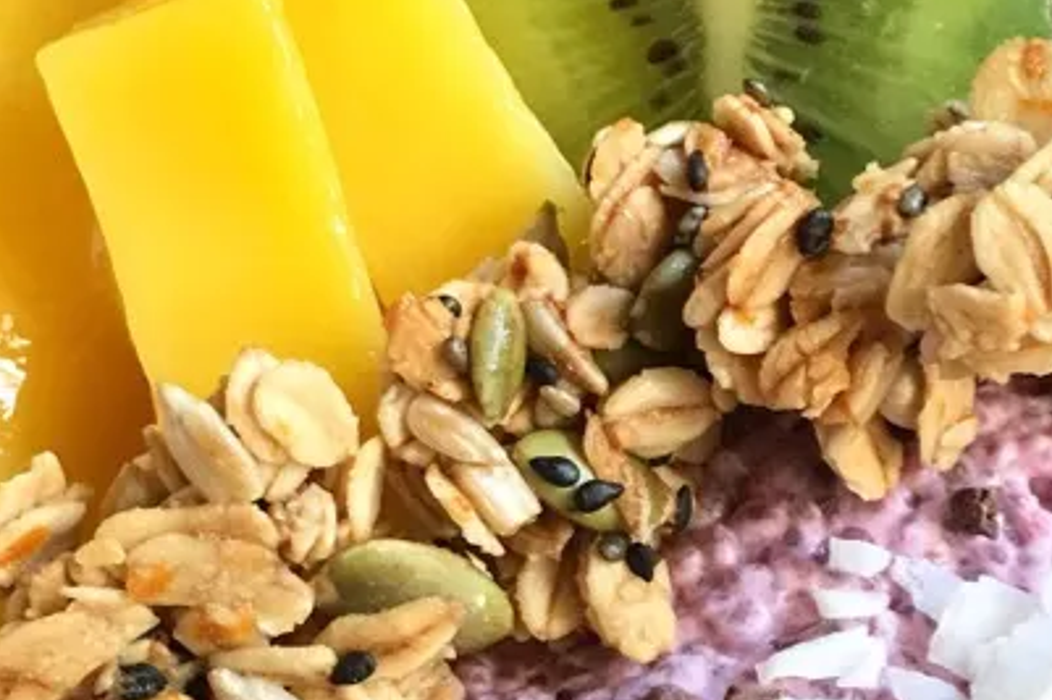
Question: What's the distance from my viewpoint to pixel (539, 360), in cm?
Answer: 27 centimetres.

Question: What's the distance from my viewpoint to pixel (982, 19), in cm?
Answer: 28 centimetres.

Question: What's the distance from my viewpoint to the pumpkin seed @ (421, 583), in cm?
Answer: 27 centimetres.

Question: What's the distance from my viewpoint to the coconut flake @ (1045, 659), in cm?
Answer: 26 centimetres.

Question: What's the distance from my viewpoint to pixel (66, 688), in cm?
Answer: 26 centimetres.

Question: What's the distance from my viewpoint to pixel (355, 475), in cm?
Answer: 27 centimetres.

